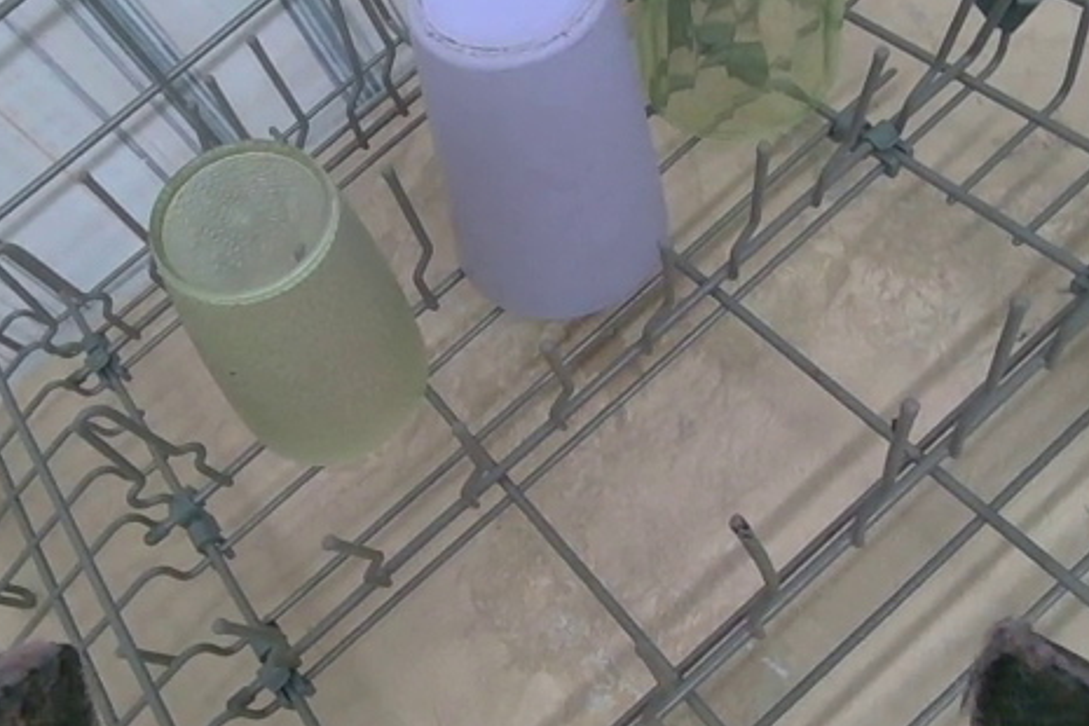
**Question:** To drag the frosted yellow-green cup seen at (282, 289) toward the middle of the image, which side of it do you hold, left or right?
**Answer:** right

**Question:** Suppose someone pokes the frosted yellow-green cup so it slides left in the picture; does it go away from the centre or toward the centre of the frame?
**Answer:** away from the centre

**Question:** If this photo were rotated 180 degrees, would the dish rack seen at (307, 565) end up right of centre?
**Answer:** yes

